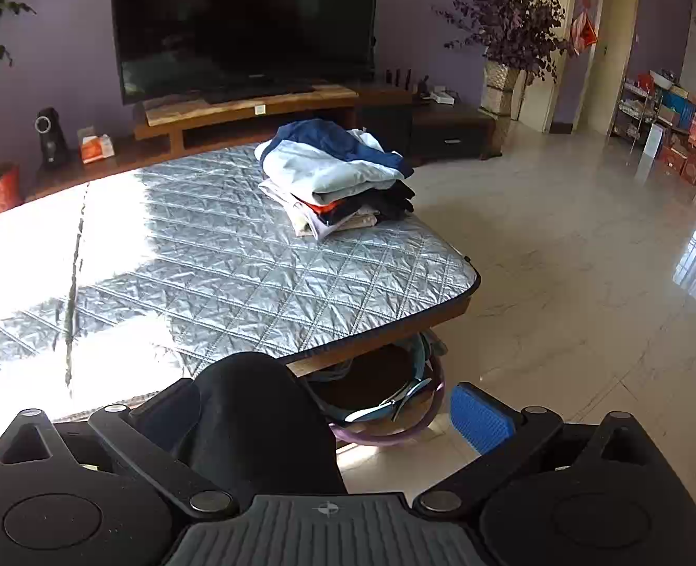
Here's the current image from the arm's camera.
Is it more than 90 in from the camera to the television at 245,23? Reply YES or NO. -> NO
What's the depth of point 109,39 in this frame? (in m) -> 1.094 m, roughly.
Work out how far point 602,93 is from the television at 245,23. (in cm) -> Around 361.6 cm.
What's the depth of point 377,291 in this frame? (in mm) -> The depth is 557 mm.
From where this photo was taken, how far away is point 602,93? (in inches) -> 119.3 in.
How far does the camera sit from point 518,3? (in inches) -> It's about 58.3 in away.
